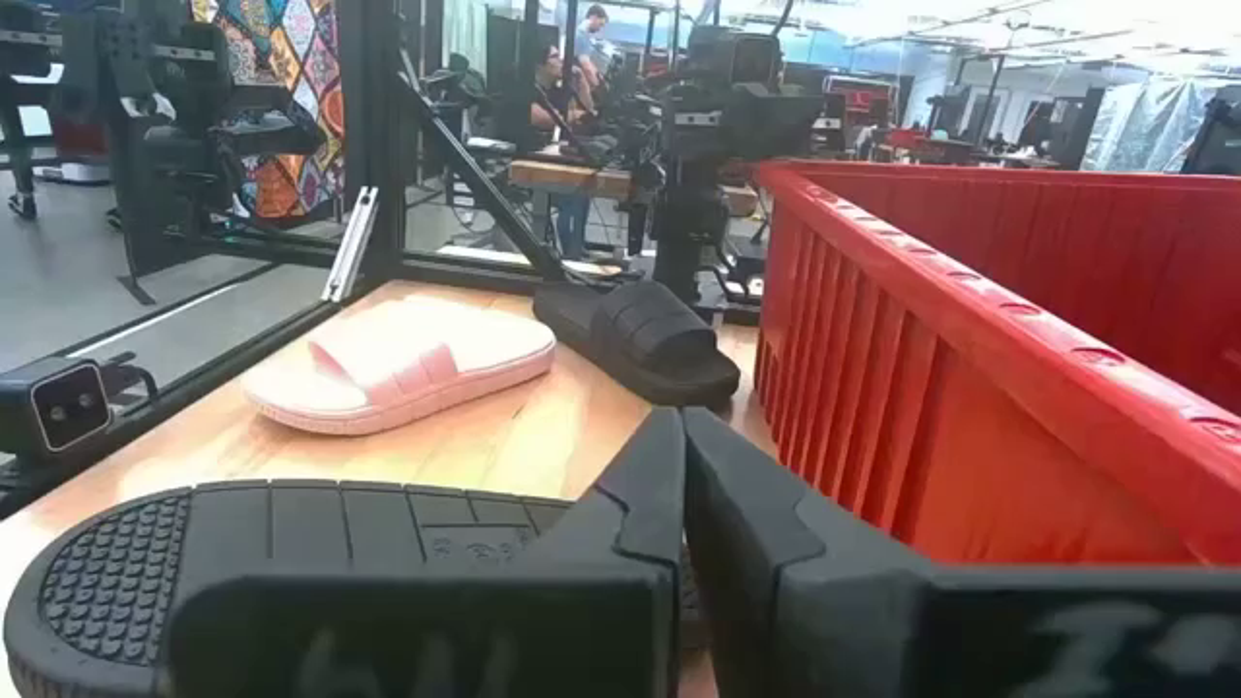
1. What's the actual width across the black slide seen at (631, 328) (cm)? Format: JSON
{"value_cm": 9.7}
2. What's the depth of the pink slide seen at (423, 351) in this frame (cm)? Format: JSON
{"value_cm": 47.3}
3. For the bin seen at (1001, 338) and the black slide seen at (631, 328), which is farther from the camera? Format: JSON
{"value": "black slide"}
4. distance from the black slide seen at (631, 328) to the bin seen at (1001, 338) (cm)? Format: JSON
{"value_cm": 41.4}
